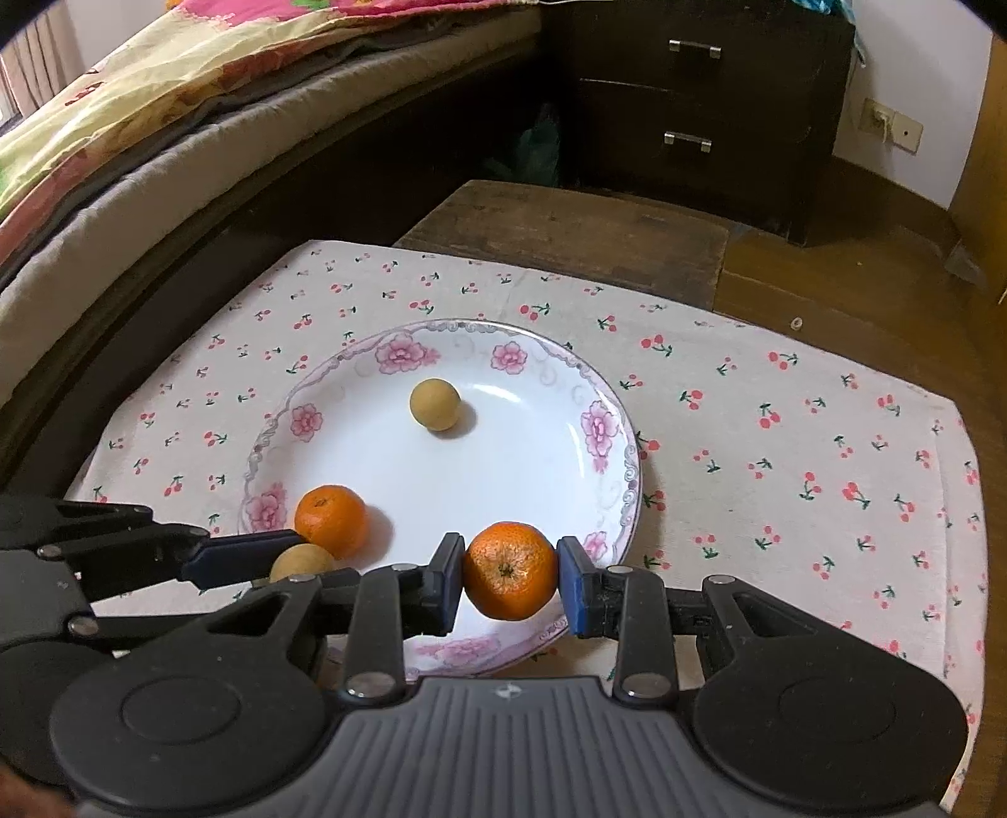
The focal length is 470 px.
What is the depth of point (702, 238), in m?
0.365
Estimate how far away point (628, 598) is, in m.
0.087
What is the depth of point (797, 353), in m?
0.254
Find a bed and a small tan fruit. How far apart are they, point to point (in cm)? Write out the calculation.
Bed: pixel (189, 126), depth ≈ 26.3 cm
Small tan fruit: pixel (433, 404), depth ≈ 23.1 cm
Difference in the image plane ≈ 34.5 cm
Depth difference = 26.3 - 23.1 = 3.2 cm
Distance = √(difference in the image plane² + depth difference²) = √(34.5² + 3.2²) = 34.6 cm
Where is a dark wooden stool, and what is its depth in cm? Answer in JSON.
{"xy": [566, 226], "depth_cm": 38.4}
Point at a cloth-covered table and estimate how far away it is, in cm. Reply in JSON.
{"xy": [786, 452], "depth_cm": 22.3}
